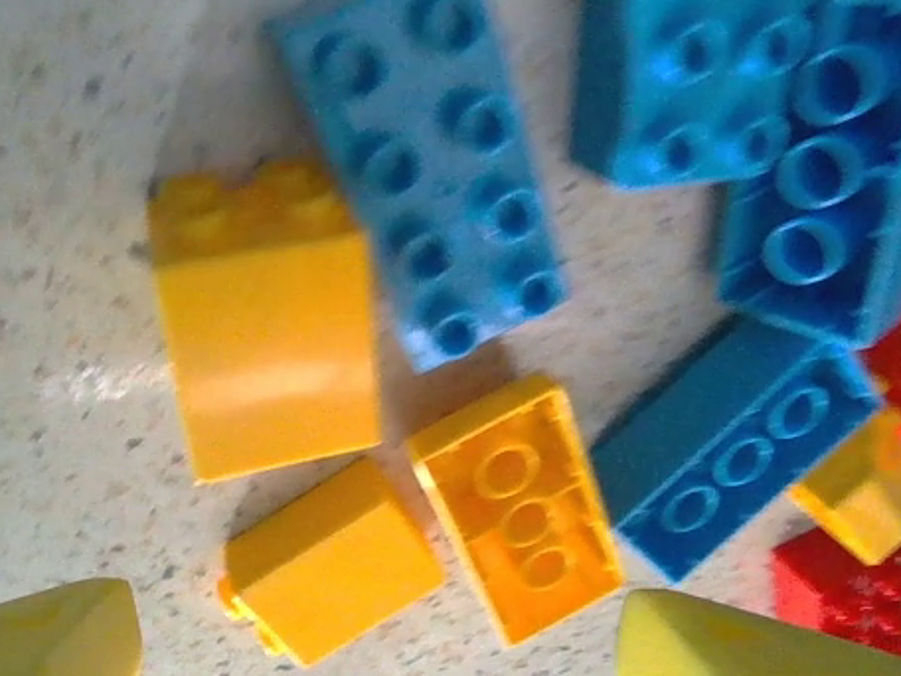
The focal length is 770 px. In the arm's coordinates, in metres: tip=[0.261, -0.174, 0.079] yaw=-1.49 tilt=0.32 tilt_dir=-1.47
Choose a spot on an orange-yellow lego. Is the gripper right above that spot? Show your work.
Orange-yellow lego: at (336, 560)
Going straight down, the gripper lands at: (304, 451)
Gap right in the picture ≈ 0.010 m
Gap up in the picture ≈ -0.041 m
Picture right, in the arm's axes = (cos(yaw), sin(yaw)) = (cos(-1.49), sin(-1.49)) = (0.081, -0.997)
Picture up, in the arm's axes = (-sin(yaw), cos(yaw)) = (0.997, 0.081)
Move = gap right · picture right + gap up · picture up = 0.010 · (0.081, -0.997) + (-0.041) · (0.997, 0.081) = (-0.040, -0.013) m
Target = tip + move = (0.261, -0.174) + (-0.040, -0.013) = (0.221, -0.187) m
Distance to move = √((-0.040)² + (-0.013)²) = 0.042 m
Lined up (within 0.02 m)? 0.042 ≥ 0.02, so no
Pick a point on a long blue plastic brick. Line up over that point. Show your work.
Long blue plastic brick: at (394, 62)
Going straight down, the gripper lands at: (304, 451)
Gap right in the picture ≈ 0.019 m
Gap up in the picture ≈ 0.059 m
Picture right, in the arm's axes = (cos(yaw), sin(yaw)) = (cos(-1.49), sin(-1.49)) = (0.081, -0.997)
Picture up, in the arm's axes = (-sin(yaw), cos(yaw)) = (0.997, 0.081)
Move = gap right · picture right + gap up · picture up = 0.019 · (0.081, -0.997) + 0.059 · (0.997, 0.081) = (0.060, -0.014) m
Target = tip + move = (0.261, -0.174) + (0.060, -0.014) = (0.321, -0.188) m
Distance to move = √(0.060² + (-0.014)²) = 0.062 m
Lined up before moving (within 0.02 m)? 0.062 ≥ 0.02, so no
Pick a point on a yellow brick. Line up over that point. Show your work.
Yellow brick: at (504, 471)
Going straight down, the gripper lands at: (304, 451)
Gap right in the picture ≈ 0.043 m
Gap up in the picture ≈ -0.022 m
Picture right, in the arm's axes = (cos(yaw), sin(yaw)) = (cos(-1.49), sin(-1.49)) = (0.081, -0.997)
Picture up, in the arm's axes = (-sin(yaw), cos(yaw)) = (0.997, 0.081)
Move = gap right · picture right + gap up · picture up = 0.043 · (0.081, -0.997) + (-0.022) · (0.997, 0.081) = (-0.018, -0.045) m
Target = tip + move = (0.261, -0.174) + (-0.018, -0.045) = (0.243, -0.219) m
Distance to move = √((-0.018)² + (-0.045)²) = 0.048 m
Lined up before moving (within 0.02 m)? 0.048 ≥ 0.02, so no
